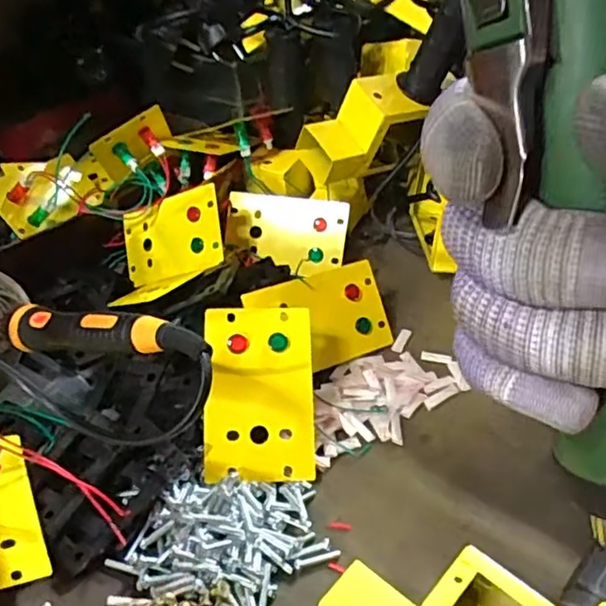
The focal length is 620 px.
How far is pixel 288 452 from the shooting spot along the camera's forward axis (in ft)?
1.09

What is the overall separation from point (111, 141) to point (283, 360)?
0.726ft

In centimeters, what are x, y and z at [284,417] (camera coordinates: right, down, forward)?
(-1.0, 6.2, 33.7)

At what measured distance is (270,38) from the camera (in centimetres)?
45.7

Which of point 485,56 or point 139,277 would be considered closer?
point 485,56

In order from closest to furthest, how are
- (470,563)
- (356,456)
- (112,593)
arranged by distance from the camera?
1. (470,563)
2. (112,593)
3. (356,456)

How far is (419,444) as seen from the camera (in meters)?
0.36

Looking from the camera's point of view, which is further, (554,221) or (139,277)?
(139,277)

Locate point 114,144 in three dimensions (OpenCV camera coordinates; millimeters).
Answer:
(-137, -115, 451)

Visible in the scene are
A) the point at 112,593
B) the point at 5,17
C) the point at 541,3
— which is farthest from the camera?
the point at 5,17

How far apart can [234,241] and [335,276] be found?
0.358ft

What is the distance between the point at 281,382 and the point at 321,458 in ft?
0.16

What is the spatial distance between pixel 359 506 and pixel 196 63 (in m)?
0.38

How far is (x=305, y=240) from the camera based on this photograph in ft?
1.55

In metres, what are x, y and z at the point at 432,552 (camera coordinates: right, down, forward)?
(0.063, 0.121, 0.302)

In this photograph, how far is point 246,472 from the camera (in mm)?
330

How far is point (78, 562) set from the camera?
302mm

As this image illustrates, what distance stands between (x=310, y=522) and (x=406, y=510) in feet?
0.16

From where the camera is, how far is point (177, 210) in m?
0.45

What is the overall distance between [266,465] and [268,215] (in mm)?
212

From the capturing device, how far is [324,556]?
0.30 metres

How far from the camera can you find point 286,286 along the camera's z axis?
0.39 metres

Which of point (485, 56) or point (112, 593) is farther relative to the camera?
point (112, 593)
